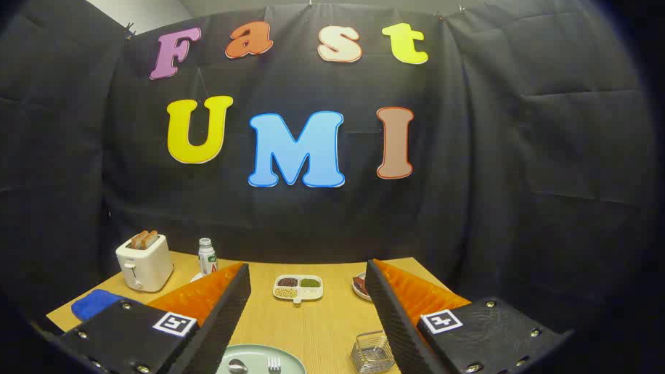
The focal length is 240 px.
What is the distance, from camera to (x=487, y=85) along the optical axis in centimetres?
80.8

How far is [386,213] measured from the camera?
3.031 feet

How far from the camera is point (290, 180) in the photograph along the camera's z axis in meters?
0.875

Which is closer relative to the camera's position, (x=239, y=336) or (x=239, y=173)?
(x=239, y=336)

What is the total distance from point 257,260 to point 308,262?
0.699 ft

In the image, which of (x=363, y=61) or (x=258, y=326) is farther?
(x=363, y=61)

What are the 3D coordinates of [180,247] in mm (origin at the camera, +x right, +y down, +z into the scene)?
(-668, 327, 880)

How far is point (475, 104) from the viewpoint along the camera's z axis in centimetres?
87.8

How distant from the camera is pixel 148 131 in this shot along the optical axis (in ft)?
2.639

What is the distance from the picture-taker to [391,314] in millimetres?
95

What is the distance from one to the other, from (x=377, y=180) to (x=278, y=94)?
539mm

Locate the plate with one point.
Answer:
[291, 365]

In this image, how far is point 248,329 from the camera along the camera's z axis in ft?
1.562

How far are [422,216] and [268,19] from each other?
3.928 ft

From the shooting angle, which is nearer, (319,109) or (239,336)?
(239,336)

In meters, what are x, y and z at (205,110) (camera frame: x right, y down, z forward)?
(-0.509, -0.355, 0.819)

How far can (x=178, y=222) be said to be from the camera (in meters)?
0.865

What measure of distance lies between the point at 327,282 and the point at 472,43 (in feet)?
4.485
